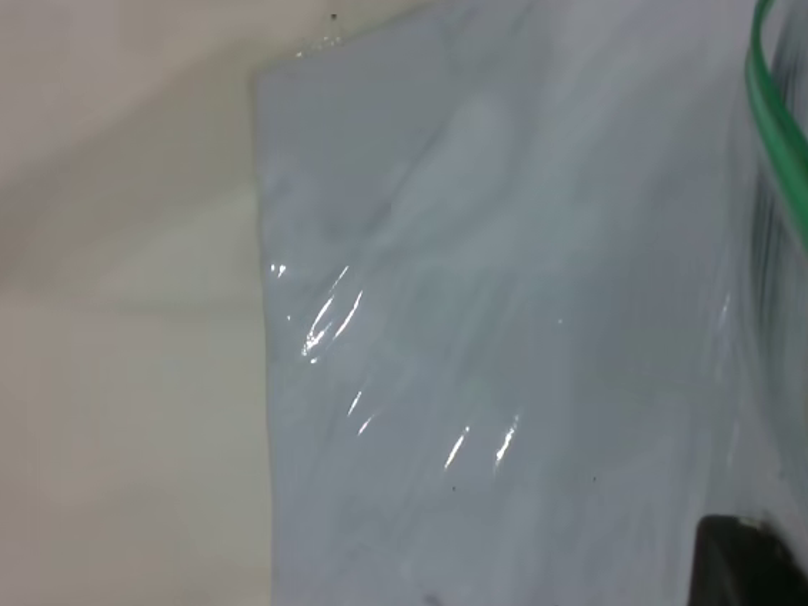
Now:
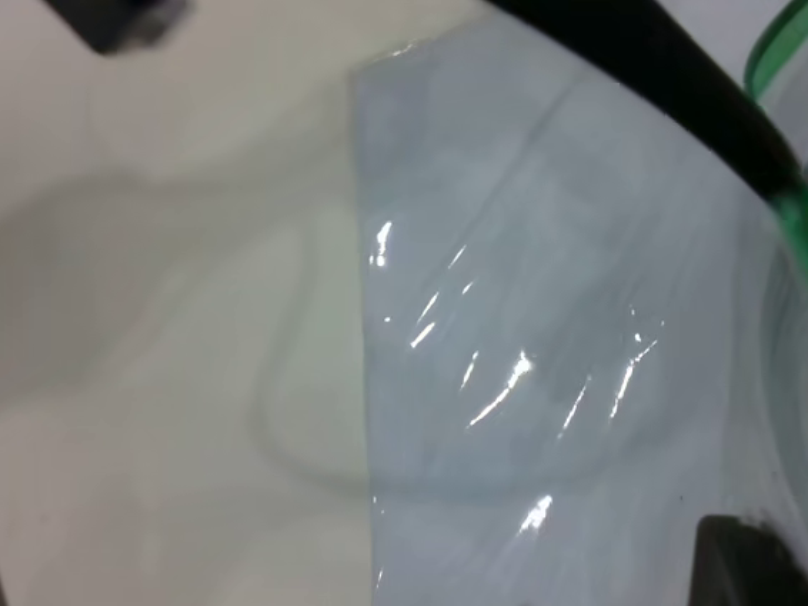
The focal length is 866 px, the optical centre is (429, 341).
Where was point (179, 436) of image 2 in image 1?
out of view
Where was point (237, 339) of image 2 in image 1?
[61, 427]
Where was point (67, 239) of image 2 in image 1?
out of view
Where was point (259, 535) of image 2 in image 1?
out of view
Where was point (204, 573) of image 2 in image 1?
out of view
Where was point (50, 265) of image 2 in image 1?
out of view
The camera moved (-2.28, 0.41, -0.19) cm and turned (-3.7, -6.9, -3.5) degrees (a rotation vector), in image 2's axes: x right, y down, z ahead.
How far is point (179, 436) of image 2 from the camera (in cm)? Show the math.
Same point in image 1: out of view, so can't triangulate
Depth by eye ≈ 34.7 cm
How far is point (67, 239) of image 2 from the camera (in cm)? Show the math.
Same point in image 1: out of view, so can't triangulate
Depth by eye ≈ 42.3 cm
